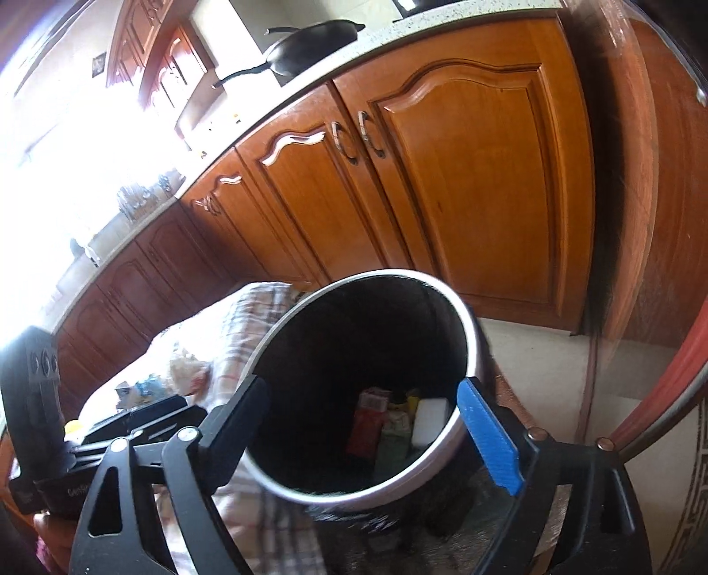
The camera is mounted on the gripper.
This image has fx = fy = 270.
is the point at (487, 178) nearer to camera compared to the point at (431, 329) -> no
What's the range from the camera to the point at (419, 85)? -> ~14.1 inches
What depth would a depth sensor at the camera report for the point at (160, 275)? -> ~51.6 inches
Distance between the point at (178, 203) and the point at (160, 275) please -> ~17.8 inches
